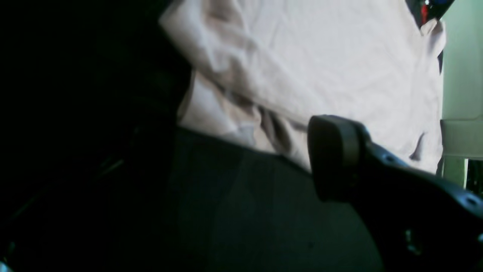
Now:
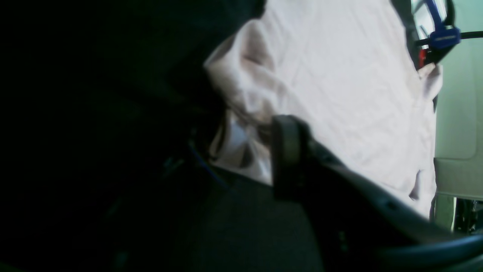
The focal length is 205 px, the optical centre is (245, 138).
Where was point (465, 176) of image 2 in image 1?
[473, 136]
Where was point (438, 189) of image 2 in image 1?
[445, 151]
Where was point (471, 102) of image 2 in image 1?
[479, 58]
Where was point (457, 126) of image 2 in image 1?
[464, 85]
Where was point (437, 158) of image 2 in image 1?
[444, 119]
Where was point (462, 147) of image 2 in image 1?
[470, 106]
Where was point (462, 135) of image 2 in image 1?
[469, 94]
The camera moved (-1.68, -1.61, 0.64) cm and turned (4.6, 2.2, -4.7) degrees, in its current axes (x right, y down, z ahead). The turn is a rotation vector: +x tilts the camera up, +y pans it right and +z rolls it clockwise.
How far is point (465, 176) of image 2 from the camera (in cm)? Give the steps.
Same point in image 1: (473, 136)
Lens distortion: too large to triangulate
Depth ≈ 54.5 cm
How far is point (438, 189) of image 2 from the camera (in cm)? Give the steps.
Same point in image 1: (445, 151)
Lens distortion: small
Without the rotation = (445, 151) rotated by (-4.6, -2.2, 4.7) degrees = (430, 183)
Disparity in x = 430 - 438 = -8 px, too small to triangulate
Depth ≈ 58.8 cm
